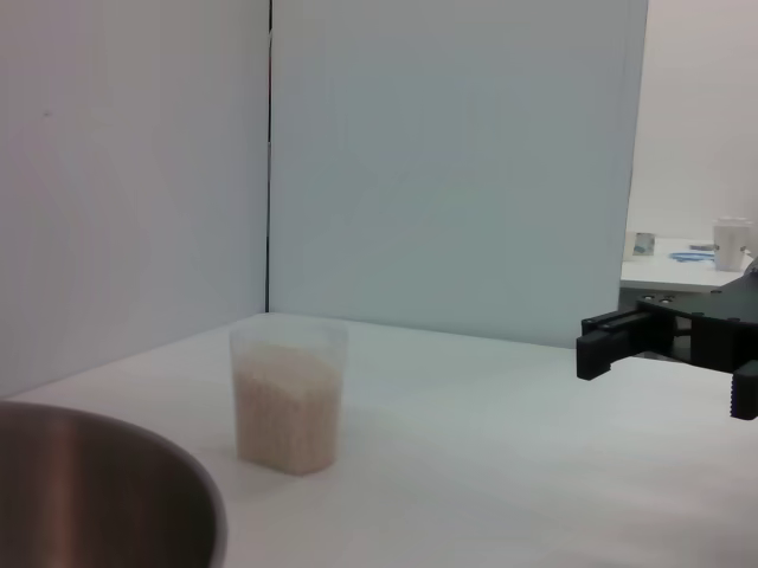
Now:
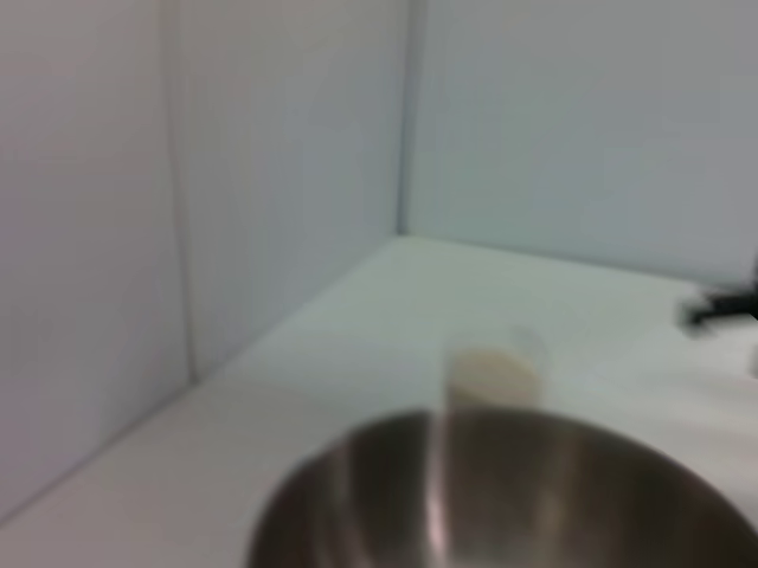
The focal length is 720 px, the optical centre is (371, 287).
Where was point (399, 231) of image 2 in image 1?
[263, 309]
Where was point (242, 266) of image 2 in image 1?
[41, 284]
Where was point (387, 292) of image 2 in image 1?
[229, 348]
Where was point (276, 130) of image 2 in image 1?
[93, 148]
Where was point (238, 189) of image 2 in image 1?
[39, 196]
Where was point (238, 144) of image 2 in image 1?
[40, 147]
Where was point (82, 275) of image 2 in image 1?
out of view
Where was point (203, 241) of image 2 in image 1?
out of view
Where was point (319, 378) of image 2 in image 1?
[115, 405]
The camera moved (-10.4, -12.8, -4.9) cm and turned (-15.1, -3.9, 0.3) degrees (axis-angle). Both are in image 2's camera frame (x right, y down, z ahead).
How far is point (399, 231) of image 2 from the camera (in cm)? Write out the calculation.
Match in image 1: (263, 309)
Lens distortion: small
Corrected for the turn = (263, 309) rotated by (15.1, 3.9, -0.3) degrees = (310, 117)
Disparity in y = 117 - 231 = -114 px
Pixels from centre = 117 - 287 = -170 px
Depth = (focal length × move down - pixels from centre × move ahead) / disparity = (720 × (-12.8) - (-170) × (-4.9)) / (-114) = (-9216 - 833) / (-114) = -10049 / (-114) = 88.1 cm
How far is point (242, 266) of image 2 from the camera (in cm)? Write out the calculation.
Match in image 1: (41, 284)
Lens distortion: small
Corrected for the turn = (41, 284) rotated by (15.1, 3.9, -0.3) degrees = (88, 94)
Disparity in y = 94 - 266 = -172 px
Pixels from centre = 94 - 287 = -193 px
Depth = (focal length × move down - pixels from centre × move ahead) / disparity = (720 × (-12.8) - (-193) × (-4.9)) / (-172) = (-9216 - 945.7) / (-172) = -10161.7 / (-172) = 59.1 cm
